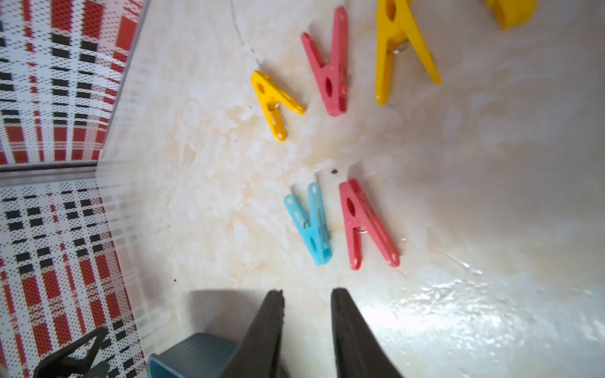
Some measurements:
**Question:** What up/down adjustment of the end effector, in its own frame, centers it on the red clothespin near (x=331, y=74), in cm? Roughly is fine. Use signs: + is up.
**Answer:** 9

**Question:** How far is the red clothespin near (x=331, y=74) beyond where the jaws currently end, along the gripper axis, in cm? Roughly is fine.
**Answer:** 8

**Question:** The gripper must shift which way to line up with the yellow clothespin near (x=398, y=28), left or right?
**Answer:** right

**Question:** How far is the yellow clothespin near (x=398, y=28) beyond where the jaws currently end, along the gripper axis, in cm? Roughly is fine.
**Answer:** 6

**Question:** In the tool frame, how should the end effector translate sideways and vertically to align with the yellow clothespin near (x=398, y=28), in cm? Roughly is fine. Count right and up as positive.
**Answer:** (5, 11)

